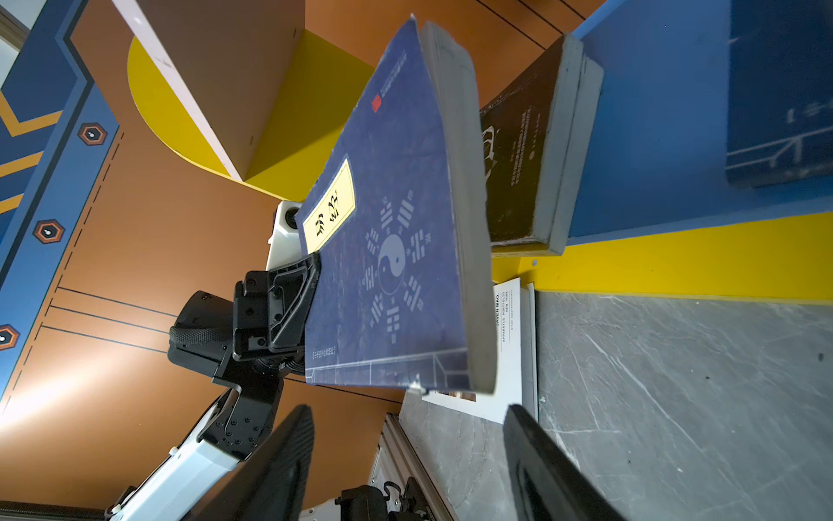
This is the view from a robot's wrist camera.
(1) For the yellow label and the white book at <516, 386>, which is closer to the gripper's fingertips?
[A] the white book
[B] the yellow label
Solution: [B] the yellow label
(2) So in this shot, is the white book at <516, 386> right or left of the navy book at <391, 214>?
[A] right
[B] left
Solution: [A] right
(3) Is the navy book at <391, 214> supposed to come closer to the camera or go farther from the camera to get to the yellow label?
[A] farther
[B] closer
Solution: [A] farther
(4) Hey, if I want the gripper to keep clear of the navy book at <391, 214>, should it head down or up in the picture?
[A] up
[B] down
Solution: [B] down
